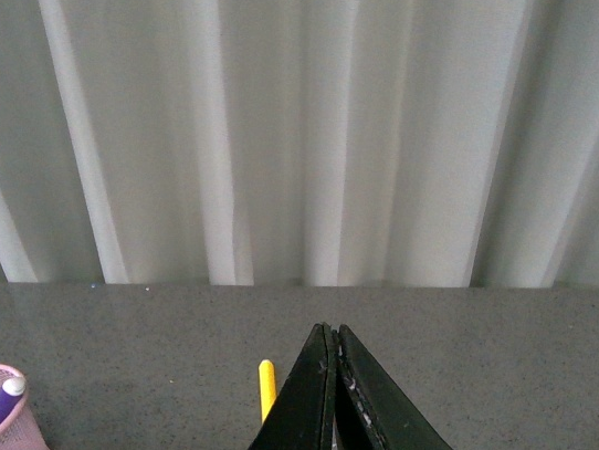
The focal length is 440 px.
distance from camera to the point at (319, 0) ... 48.2 centimeters.
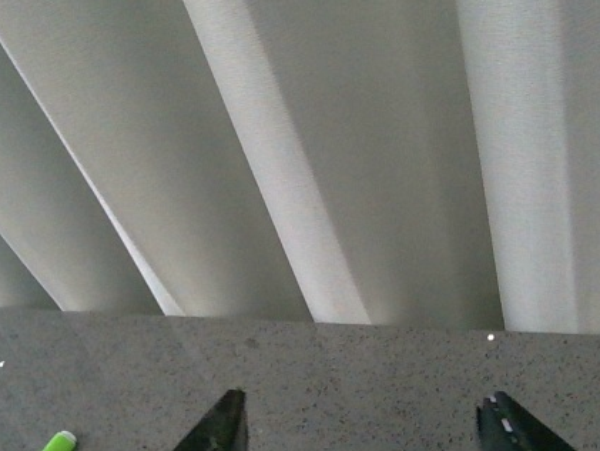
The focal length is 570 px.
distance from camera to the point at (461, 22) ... 26.4 centimeters.
